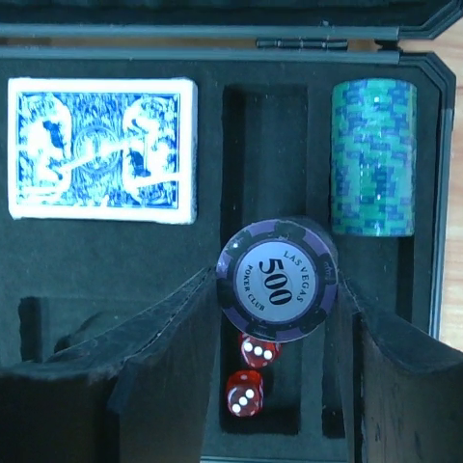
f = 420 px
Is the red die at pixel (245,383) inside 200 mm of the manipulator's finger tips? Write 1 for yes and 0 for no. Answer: 1
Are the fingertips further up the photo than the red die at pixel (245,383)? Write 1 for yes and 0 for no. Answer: 1
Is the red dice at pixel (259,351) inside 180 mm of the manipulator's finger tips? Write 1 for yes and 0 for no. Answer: 1
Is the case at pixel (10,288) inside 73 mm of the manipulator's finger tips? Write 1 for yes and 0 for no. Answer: 0
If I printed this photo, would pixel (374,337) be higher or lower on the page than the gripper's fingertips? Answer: lower
